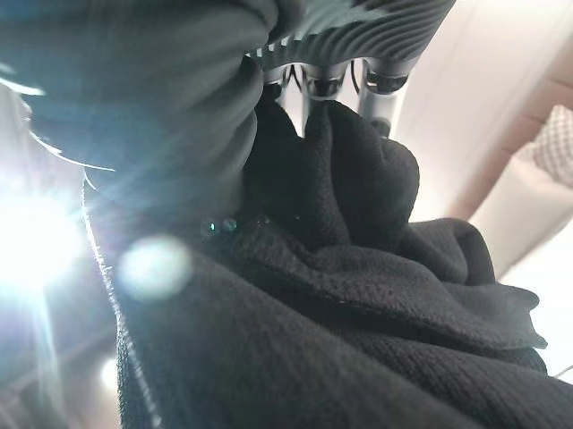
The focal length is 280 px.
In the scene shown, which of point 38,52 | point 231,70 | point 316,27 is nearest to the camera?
point 38,52

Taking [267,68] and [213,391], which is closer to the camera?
[213,391]

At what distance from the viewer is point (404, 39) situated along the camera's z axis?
0.311 ft

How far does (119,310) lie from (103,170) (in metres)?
0.033

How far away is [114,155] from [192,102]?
2.1 centimetres

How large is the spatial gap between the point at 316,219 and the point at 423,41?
0.077 meters

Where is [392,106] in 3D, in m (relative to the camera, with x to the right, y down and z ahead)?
(0.057, -0.058, 0.135)

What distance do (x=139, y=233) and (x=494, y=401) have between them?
0.083 metres

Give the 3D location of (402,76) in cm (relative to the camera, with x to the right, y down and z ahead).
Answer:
(5.6, -6.5, 12.2)

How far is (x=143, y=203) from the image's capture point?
7.2 cm

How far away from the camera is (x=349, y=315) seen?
65 millimetres

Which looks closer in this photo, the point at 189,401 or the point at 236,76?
the point at 189,401

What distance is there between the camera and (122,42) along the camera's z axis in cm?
4.5

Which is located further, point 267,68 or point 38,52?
point 267,68

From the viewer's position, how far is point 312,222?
0.251 feet

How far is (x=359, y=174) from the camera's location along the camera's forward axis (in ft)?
0.307

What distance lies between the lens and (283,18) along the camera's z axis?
7.2 cm

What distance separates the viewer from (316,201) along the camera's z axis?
0.078 metres

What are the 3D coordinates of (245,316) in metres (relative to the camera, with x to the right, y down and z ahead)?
(-0.005, 0.017, 0.054)

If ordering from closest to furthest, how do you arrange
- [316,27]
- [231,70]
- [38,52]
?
[38,52], [231,70], [316,27]

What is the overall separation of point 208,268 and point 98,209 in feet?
0.115

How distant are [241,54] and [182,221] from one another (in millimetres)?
43

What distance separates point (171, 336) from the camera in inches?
2.14
